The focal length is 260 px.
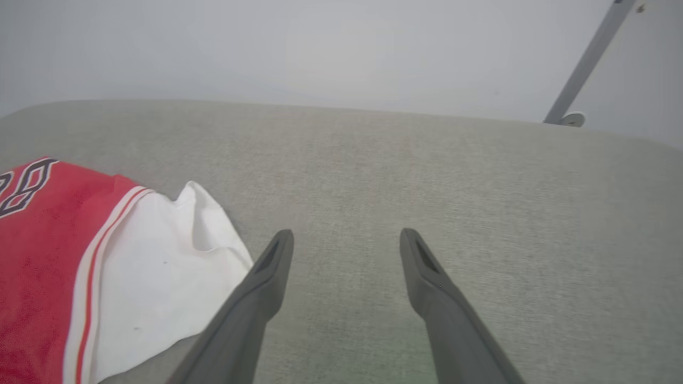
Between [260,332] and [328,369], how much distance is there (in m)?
0.117

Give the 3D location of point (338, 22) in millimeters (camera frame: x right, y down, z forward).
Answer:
(-5, -263, 410)

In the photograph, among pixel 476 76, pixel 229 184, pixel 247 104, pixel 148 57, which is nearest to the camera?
pixel 229 184

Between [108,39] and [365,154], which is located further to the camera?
[108,39]

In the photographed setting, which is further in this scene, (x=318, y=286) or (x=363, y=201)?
(x=363, y=201)

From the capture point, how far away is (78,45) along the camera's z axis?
0.504 m

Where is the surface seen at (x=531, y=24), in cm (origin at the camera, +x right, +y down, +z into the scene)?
(27.3, -24.0, 37.1)

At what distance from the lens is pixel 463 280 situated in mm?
191

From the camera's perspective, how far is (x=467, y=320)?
67 mm

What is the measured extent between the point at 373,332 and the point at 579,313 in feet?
0.463

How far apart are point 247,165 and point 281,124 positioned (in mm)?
80

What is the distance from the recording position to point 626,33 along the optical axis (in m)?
0.403

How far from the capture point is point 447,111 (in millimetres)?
489

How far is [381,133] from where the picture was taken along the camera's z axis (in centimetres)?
31.2

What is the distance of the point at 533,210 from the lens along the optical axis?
0.750 ft

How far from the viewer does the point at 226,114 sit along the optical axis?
352mm

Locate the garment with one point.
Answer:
[48,250]

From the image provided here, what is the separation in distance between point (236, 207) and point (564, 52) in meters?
0.508
